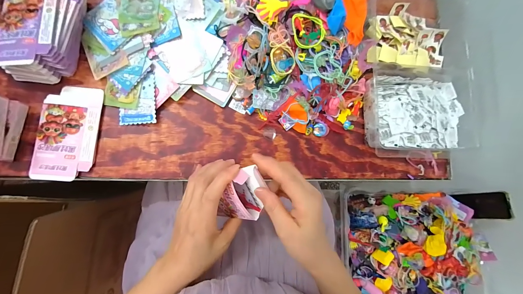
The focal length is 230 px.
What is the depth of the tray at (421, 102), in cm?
43.1
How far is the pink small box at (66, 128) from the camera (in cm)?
36.3
